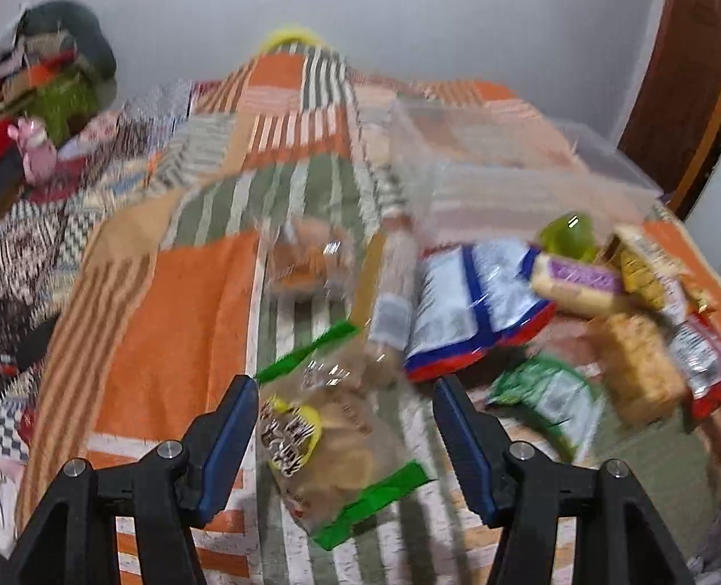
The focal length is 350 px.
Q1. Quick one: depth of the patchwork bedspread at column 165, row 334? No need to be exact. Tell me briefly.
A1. Somewhere near 9 inches.

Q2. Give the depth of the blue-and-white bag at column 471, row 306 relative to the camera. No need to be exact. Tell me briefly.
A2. That's 7 inches.

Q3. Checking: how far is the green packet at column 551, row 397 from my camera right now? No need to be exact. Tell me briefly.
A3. 6 inches from the camera.

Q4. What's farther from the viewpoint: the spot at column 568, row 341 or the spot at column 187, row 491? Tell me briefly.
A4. It's the spot at column 568, row 341.

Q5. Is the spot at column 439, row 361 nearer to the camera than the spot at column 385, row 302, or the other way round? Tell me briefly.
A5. The spot at column 439, row 361 is closer.

